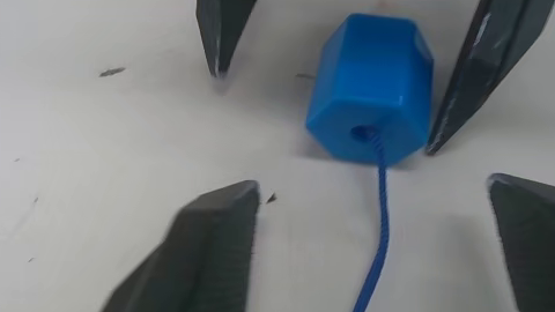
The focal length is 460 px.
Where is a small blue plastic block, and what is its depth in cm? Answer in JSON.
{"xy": [374, 79], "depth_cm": 11.3}
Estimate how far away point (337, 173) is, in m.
0.131
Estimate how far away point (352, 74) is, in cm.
11.4
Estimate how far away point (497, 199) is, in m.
0.095
